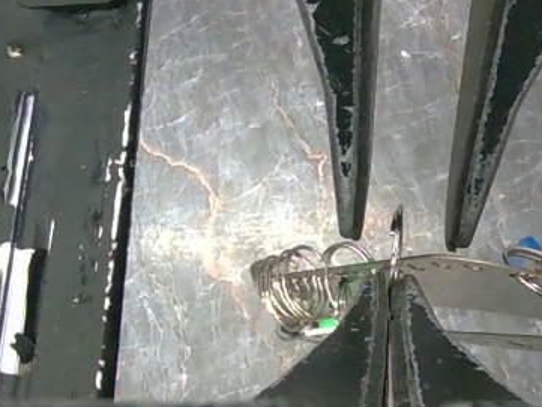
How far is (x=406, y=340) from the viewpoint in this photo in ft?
0.332

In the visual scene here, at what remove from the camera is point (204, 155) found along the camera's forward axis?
394 millimetres

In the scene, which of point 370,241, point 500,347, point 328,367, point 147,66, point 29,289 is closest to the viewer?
point 328,367

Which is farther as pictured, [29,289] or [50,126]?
[50,126]

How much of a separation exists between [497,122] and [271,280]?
0.245 metres

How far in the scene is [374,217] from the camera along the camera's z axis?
0.356 meters

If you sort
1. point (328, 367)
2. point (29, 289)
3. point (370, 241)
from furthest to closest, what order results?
point (29, 289) > point (370, 241) > point (328, 367)

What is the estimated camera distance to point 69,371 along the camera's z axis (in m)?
0.375

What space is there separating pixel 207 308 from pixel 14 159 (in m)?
0.153

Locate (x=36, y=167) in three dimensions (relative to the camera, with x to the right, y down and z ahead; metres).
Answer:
(-0.135, -0.021, 0.417)

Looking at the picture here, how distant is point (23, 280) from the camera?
39.7 centimetres

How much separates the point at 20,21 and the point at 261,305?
0.810 ft

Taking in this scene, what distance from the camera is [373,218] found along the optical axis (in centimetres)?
35.7

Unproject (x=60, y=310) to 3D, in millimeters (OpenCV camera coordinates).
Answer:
(-113, 59, 387)

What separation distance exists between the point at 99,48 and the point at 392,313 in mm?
359

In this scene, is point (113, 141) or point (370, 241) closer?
point (370, 241)

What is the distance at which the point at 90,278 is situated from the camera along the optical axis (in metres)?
0.388

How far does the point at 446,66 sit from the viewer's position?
37.2cm

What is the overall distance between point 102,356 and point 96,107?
0.149 meters

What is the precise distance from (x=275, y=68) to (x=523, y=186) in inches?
6.45

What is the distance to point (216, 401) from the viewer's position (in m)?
0.349

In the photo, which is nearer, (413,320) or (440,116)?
(413,320)

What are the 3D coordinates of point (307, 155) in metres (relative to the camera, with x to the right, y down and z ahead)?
(0.022, -0.027, 0.377)
